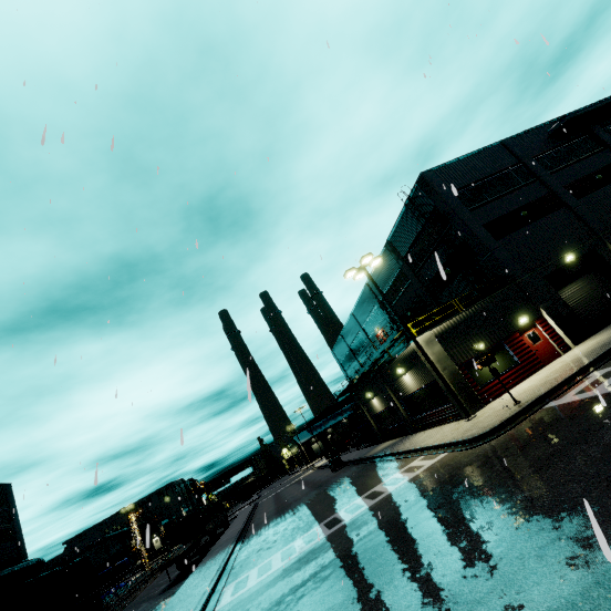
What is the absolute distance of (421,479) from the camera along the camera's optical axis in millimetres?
13088

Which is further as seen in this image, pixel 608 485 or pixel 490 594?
pixel 608 485

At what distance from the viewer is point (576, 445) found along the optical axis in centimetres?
819

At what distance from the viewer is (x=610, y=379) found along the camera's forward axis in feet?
38.5

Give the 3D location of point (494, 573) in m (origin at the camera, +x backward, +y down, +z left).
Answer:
(-5.32, 4.09, -2.87)

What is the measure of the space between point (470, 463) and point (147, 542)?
11.5 m

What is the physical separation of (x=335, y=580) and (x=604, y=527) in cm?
613

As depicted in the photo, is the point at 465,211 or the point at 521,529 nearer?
the point at 521,529

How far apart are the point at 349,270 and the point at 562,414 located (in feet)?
39.9

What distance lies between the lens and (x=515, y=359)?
20481 millimetres

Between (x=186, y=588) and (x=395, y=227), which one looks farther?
(x=395, y=227)

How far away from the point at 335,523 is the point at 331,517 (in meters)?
1.62

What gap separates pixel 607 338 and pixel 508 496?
48.4 ft

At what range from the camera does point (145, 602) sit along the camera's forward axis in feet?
79.0

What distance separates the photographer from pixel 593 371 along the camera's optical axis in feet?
45.8

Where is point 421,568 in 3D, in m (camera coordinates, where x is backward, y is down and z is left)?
(-6.73, 5.08, -2.23)

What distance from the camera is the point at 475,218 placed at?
24476mm

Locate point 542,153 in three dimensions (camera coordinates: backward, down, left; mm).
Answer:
(-28323, -11775, -18455)

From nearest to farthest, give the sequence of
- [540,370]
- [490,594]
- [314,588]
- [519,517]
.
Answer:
[490,594] < [519,517] < [314,588] < [540,370]

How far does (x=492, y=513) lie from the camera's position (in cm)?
730

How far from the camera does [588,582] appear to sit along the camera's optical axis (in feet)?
13.7

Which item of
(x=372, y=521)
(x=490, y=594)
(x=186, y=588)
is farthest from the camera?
(x=186, y=588)

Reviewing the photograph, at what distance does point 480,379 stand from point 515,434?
333 inches
